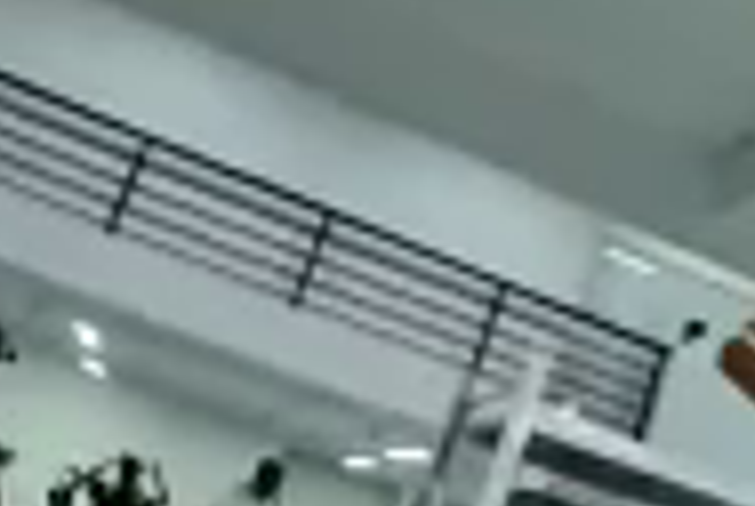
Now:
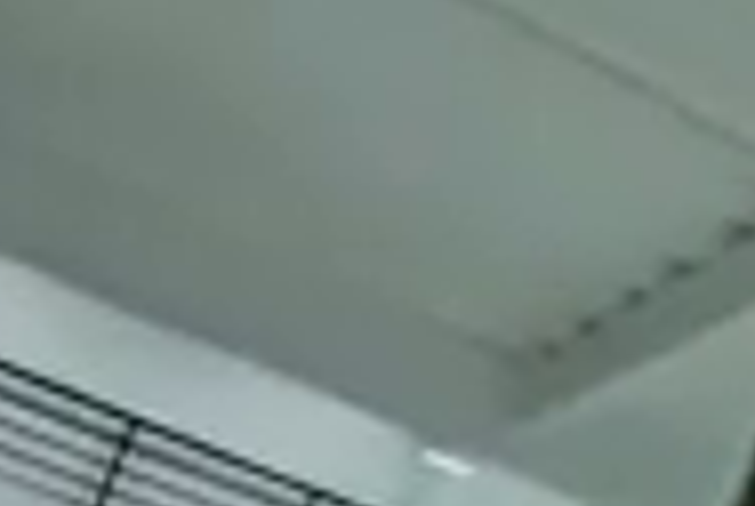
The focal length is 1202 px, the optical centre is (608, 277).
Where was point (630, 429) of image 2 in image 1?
out of view
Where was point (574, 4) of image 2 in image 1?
out of view
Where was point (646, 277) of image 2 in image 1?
out of view
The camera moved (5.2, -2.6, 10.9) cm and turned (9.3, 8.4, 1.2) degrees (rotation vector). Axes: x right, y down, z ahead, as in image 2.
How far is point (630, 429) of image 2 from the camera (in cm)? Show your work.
Same point in image 1: out of view, so can't triangulate
Estimated depth ≈ 347.8 cm
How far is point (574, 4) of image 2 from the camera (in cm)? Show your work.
Same point in image 1: out of view, so can't triangulate
Estimated depth ≈ 211.4 cm
